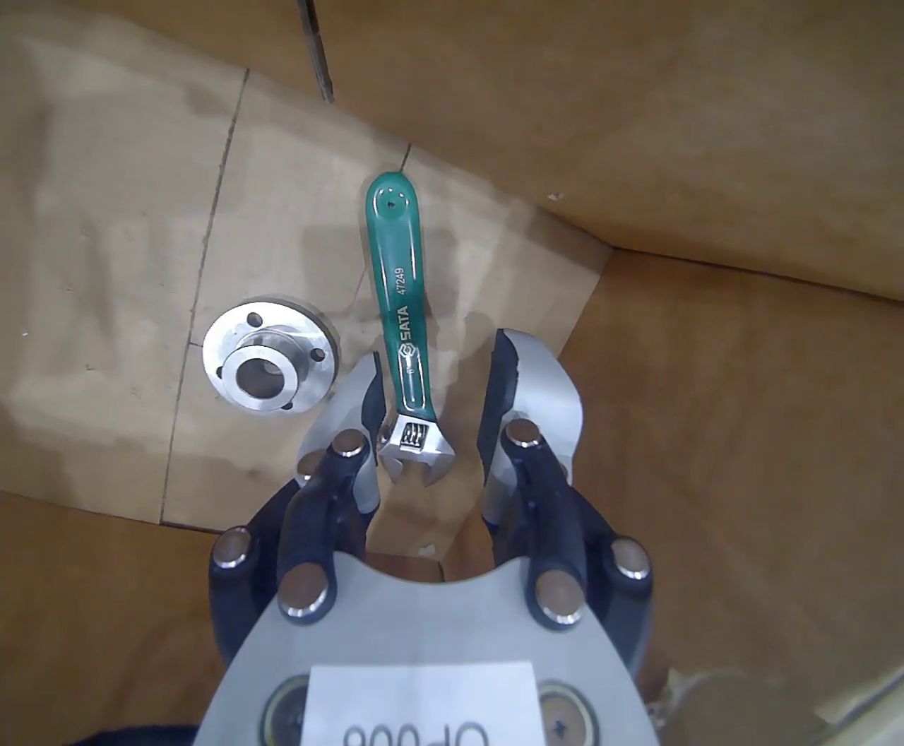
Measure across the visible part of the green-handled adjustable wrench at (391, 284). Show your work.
True size ≈ 13.2 cm
Endpoints: (376, 179), (417, 461)
Size in the image = √((417 - 376)² + (461 - 179)²) = 285 px
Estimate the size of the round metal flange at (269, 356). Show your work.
True size ≈ 5.7 cm
Endpoints: (203, 356), (338, 356)
Size in the image = 338 - 203 = 135 px
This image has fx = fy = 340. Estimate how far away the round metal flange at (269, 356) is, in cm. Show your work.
Depth = focal length · true size / size in the image = 340 · 5.7 / 135 = 14.4 cm
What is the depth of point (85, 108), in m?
0.106
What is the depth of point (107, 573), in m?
0.145
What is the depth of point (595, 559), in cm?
6.8
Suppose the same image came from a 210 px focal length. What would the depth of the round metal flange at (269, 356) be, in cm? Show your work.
Depth = focal length · true size / size in the image = 210 · 5.7 / 135 = 8.9 cm
